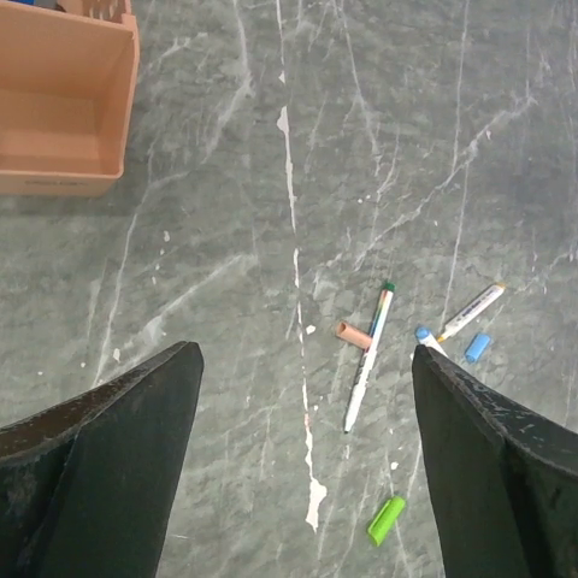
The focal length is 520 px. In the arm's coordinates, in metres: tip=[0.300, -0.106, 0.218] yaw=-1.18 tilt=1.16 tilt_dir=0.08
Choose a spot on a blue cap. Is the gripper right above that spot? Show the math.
Blue cap: pixel (482, 340)
Spot straight below the gripper: (119, 365)
Gap right in the image ≈ 0.340 m
Gap up in the image ≈ 0.034 m
Image right, in the arm's axes = (cos(yaw), sin(yaw)) = (cos(-1.18), sin(-1.18)) = (0.381, -0.925)
Image up, in the arm's axes = (-sin(yaw), cos(yaw)) = (0.925, 0.381)
Move = gap right * image right + gap up * image up = 0.340 * (0.381, -0.925) + 0.034 * (0.925, 0.381) = (0.161, -0.302) m
Target = tip + move = (0.300, -0.106) + (0.161, -0.302) = (0.461, -0.408) m
Distance to move = sqrt(0.161^2 + (-0.302)^2) = 0.342 m
Lined up (within 0.02 m)? 0.342 >= 0.02, so no
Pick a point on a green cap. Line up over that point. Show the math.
Green cap: pixel (389, 512)
Spot straight below the gripper: (119, 365)
Gap right in the image ≈ 0.219 m
Gap up in the image ≈ -0.112 m
Image right, in the arm's axes = (cos(yaw), sin(yaw)) = (cos(-1.18), sin(-1.18)) = (0.381, -0.925)
Image up, in the arm's axes = (-sin(yaw), cos(yaw)) = (0.925, 0.381)
Move = gap right * image right + gap up * image up = 0.219 * (0.381, -0.925) + (-0.112) * (0.925, 0.381) = (-0.020, -0.245) m
Target = tip + move = (0.300, -0.106) + (-0.020, -0.245) = (0.280, -0.351) m
Distance to move = sqrt((-0.020)^2 + (-0.245)^2) = 0.246 m
Lined up to begin with (within 0.02 m)? 0.246 >= 0.02, so no
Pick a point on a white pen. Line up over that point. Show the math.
White pen: pixel (495, 289)
Spot straight below the gripper: (119, 365)
Gap right in the image ≈ 0.360 m
Gap up in the image ≈ 0.087 m
Image right, in the arm's axes = (cos(yaw), sin(yaw)) = (cos(-1.18), sin(-1.18)) = (0.381, -0.925)
Image up, in the arm's axes = (-sin(yaw), cos(yaw)) = (0.925, 0.381)
Move = gap right * image right + gap up * image up = 0.360 * (0.381, -0.925) + 0.087 * (0.925, 0.381) = (0.218, -0.300) m
Target = tip + move = (0.300, -0.106) + (0.218, -0.300) = (0.518, -0.406) m
Distance to move = sqrt(0.218^2 + (-0.300)^2) = 0.371 m
Lined up to begin with (within 0.02 m)? 0.371 >= 0.02, so no
